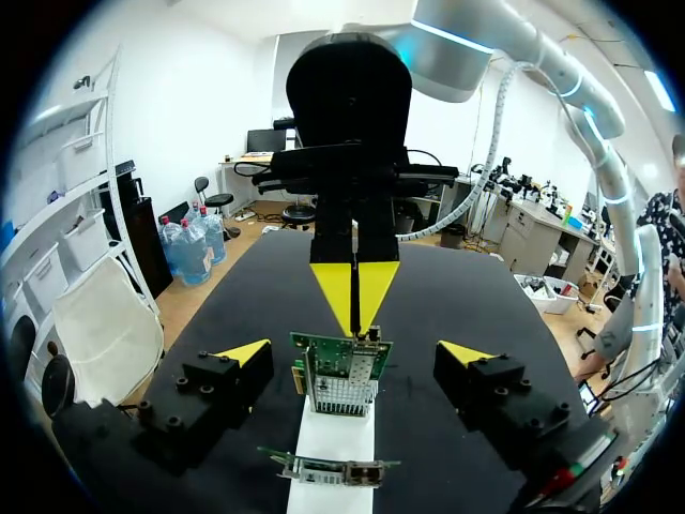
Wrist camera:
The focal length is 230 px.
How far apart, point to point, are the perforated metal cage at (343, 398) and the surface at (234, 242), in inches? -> Roughly 88.5 in.
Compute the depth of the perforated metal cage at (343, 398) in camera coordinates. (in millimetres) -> Roughly 165 mm.
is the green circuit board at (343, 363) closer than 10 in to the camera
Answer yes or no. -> Yes.
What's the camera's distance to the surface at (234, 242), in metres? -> Roughly 2.051 m.
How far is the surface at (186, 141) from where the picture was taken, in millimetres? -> Roughly 1553 mm.
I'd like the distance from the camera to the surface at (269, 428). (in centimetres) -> Roughly 18.6 cm.
